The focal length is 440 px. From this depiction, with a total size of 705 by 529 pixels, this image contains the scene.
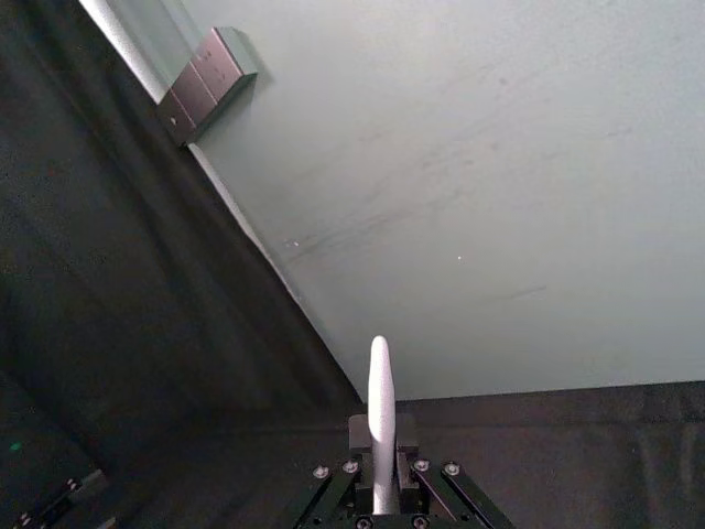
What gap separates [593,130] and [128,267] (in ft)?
2.75

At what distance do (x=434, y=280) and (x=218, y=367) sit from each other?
505 mm

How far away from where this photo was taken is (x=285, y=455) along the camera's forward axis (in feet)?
1.72

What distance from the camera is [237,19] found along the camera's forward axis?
71.8 centimetres

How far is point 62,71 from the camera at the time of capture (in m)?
0.83

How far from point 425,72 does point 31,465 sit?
91.2 cm

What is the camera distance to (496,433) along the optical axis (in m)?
0.37

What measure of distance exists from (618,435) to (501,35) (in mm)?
469

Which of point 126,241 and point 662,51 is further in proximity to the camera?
point 126,241

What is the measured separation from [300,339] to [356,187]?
389 mm

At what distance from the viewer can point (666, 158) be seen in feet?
1.68

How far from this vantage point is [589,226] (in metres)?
0.59

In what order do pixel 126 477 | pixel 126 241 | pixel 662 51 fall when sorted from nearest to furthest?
pixel 662 51, pixel 126 477, pixel 126 241

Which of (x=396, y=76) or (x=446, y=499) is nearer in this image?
(x=446, y=499)

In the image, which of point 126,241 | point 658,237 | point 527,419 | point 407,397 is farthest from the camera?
point 407,397

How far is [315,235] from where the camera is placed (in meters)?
0.87

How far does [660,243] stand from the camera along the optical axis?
55.8 centimetres

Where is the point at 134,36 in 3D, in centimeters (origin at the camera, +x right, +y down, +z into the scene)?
(-42.9, -45.2, 85.0)

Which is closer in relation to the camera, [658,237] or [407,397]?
[658,237]

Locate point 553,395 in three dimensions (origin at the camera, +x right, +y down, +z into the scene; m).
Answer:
(0.172, 0.110, 0.367)

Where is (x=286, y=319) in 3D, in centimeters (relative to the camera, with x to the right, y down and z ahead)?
(-14.3, 11.9, 96.2)

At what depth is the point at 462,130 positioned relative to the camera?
0.62 meters

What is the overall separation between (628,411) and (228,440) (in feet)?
1.79
